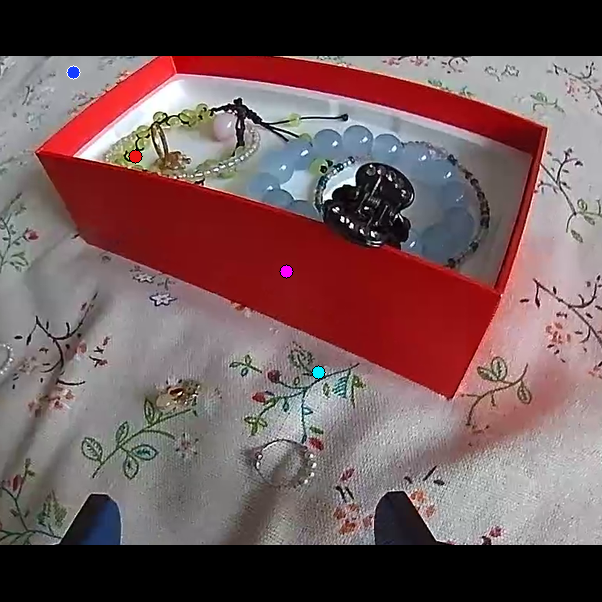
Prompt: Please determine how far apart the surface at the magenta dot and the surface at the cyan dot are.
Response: The distance is about 3.7 cm.

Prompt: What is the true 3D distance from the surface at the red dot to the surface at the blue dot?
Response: The distance is about 22.1 cm.

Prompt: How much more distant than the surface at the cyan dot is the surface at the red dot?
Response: 3.0 cm.

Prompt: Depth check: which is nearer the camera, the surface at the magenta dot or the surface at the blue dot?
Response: That's the surface at the magenta dot.

